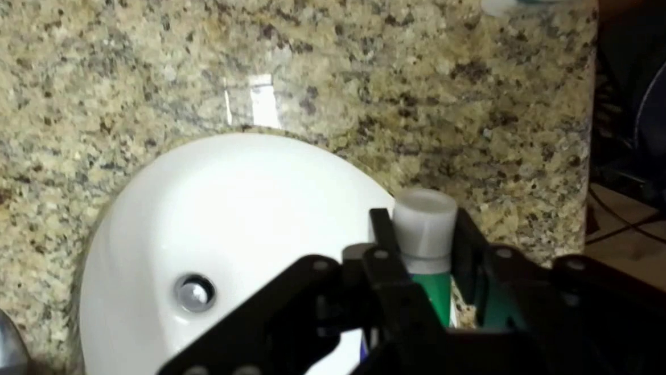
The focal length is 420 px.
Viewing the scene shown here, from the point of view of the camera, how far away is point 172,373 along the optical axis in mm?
83

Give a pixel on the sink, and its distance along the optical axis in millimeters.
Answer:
(254, 172), 320 millimeters

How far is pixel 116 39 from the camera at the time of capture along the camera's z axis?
0.997ft

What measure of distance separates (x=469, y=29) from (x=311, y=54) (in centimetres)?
11.1

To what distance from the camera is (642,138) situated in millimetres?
435

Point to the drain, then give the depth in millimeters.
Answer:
[196,292], 348 millimeters

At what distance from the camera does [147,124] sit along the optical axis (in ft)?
1.040

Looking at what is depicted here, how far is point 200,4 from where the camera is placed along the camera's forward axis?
29.5 cm

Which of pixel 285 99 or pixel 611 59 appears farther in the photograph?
pixel 611 59

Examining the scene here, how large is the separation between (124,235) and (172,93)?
12.1cm

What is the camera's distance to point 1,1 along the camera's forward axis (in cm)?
30.3

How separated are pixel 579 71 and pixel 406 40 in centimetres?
12.2

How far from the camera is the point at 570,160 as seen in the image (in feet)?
0.982

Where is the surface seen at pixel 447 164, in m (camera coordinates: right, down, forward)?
(0.085, -0.017, 0.307)

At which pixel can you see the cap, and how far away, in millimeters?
(426, 210), 153 millimeters

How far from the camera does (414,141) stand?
305mm

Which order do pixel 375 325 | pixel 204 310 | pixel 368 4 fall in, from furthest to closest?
pixel 204 310 → pixel 368 4 → pixel 375 325

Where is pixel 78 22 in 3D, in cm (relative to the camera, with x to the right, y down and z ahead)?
(-18.1, -11.7, 30.3)

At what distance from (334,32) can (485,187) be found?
6.17 inches

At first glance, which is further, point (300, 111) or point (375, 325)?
point (300, 111)

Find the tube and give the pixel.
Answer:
[431,292]
